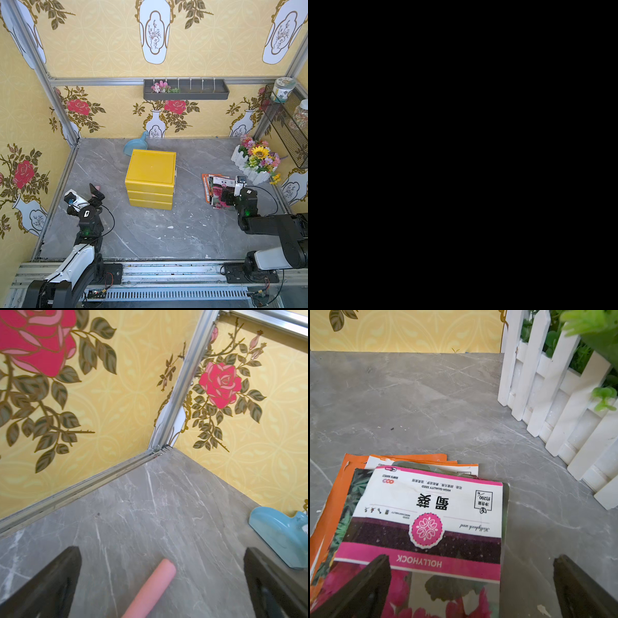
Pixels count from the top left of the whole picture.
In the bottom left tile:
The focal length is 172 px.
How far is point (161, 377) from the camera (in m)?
0.444
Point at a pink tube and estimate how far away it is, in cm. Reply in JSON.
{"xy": [151, 590], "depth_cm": 20.5}
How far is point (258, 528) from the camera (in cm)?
40.5
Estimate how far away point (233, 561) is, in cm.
30.7
